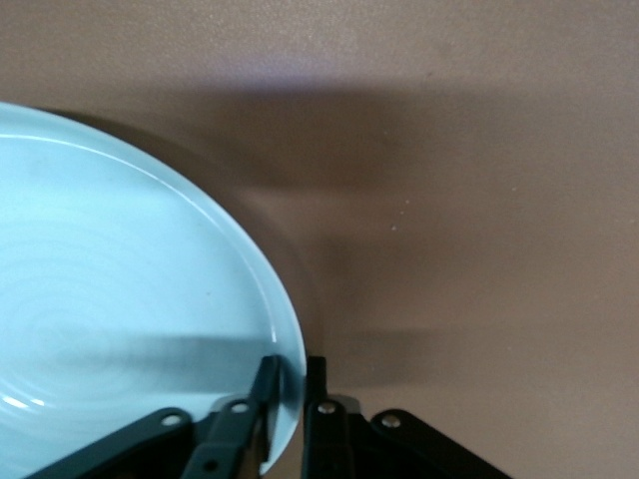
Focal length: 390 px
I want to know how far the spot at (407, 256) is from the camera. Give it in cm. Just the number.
14.4

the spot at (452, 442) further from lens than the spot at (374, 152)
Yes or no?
no

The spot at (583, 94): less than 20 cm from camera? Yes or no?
yes

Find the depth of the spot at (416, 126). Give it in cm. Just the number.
12.6

